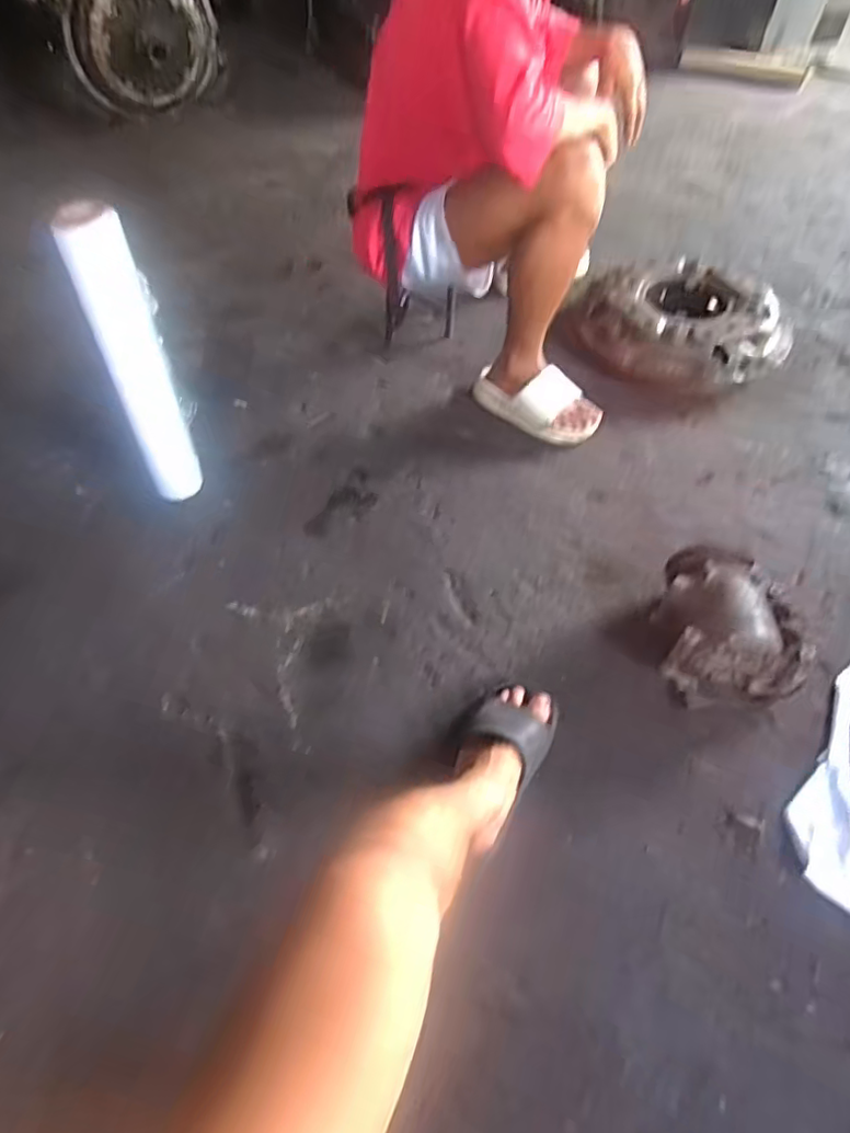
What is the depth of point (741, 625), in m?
0.868
